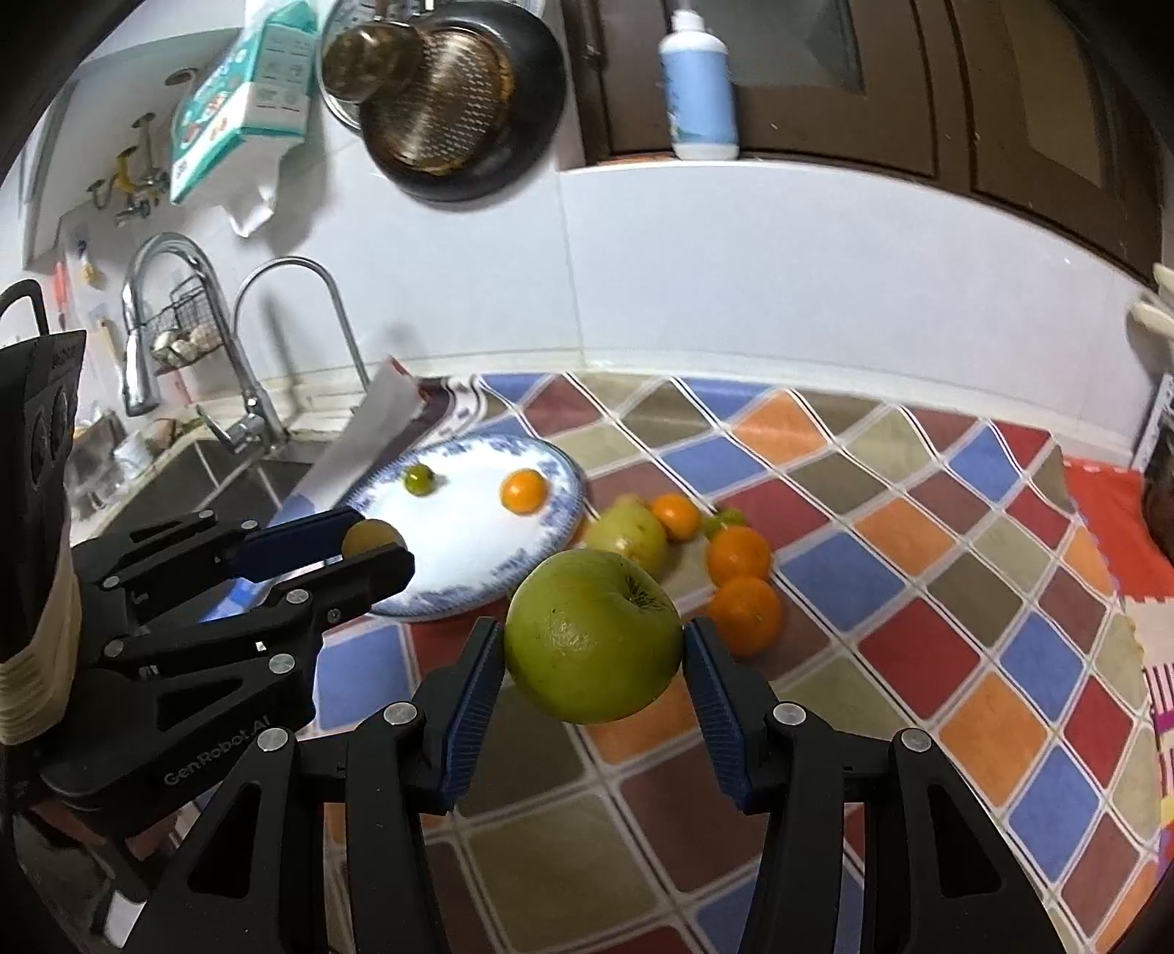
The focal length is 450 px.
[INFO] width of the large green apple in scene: 4.6 centimetres
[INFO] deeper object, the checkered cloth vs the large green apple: The checkered cloth
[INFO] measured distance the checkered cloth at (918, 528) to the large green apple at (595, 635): 30.8 centimetres
